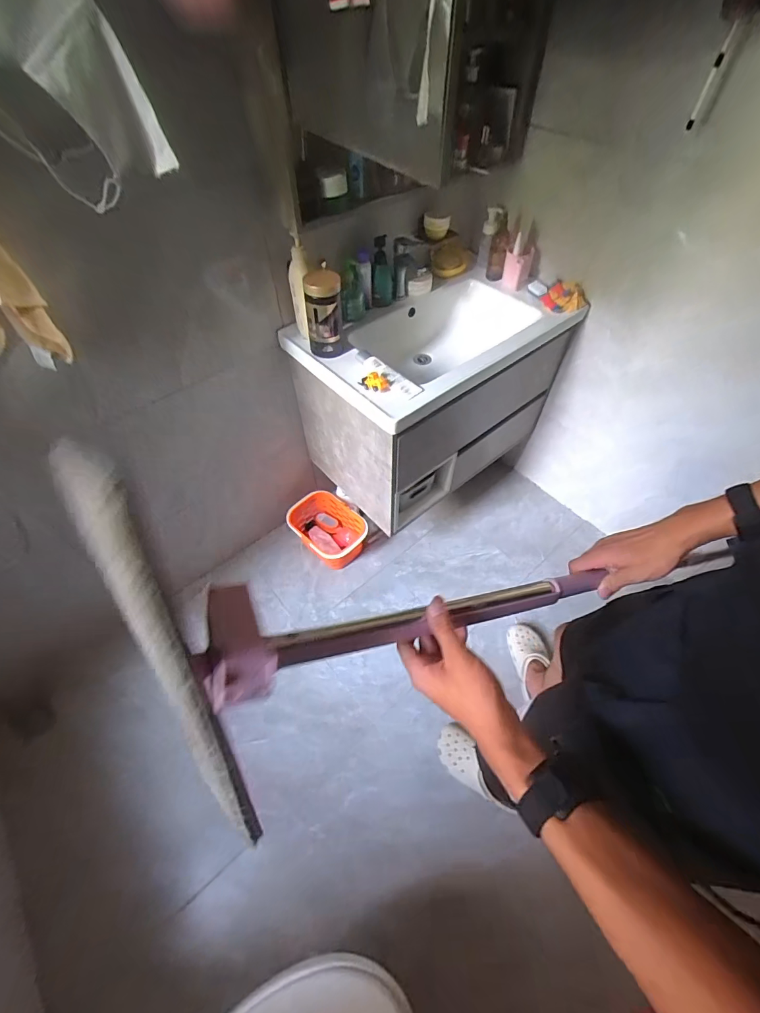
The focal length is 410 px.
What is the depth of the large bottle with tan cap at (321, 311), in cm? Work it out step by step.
Opposite edges: (322, 265), (326, 357)
Real span ≈ 24.6 cm
Span in the image = √((326 − 322)² + (357 − 265)²) = 92 px
Depth = focal length × real span ÷ span in the image = 410 × 24.6 ÷ 92 = 109.6 cm
